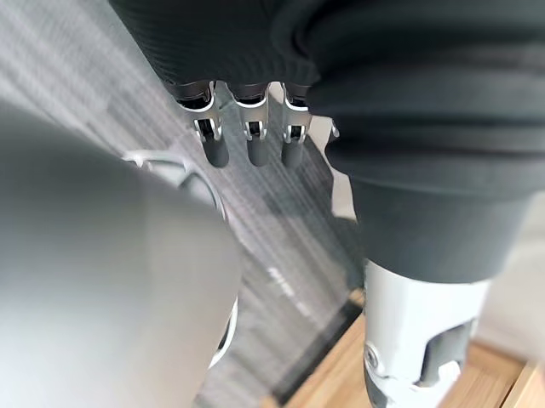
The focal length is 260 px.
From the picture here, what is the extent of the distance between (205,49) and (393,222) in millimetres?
73

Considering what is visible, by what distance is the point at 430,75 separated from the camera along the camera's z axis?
0.151 ft

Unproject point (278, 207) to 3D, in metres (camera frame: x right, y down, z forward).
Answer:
(-0.003, -0.010, 0.737)

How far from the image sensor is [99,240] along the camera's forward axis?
0.344ft

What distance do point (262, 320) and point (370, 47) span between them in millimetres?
788

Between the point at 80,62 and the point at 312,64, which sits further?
the point at 80,62

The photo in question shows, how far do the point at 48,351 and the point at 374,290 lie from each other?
0.108 metres

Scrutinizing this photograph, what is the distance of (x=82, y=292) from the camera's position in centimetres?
9.5

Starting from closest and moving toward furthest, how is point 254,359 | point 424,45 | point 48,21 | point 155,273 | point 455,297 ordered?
point 424,45 → point 455,297 → point 155,273 → point 48,21 → point 254,359

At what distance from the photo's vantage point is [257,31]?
0.065 m

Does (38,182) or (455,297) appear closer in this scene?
(455,297)

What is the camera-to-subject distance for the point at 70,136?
119 mm

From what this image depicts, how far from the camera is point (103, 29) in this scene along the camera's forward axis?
0.552 metres

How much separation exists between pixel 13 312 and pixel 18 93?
2.111ft

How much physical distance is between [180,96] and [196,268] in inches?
3.44

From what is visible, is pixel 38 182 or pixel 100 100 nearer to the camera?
pixel 38 182

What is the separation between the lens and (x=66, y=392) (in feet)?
0.282

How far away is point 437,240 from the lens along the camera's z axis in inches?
2.43

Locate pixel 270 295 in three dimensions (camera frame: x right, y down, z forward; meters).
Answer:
(-0.028, 0.247, 0.755)

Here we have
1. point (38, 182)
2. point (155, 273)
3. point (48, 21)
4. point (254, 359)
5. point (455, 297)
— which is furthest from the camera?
point (254, 359)

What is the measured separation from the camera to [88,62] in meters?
0.535

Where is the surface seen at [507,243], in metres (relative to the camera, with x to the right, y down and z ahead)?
(0.054, 0.008, 0.061)

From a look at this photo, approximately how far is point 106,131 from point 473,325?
66.7 centimetres
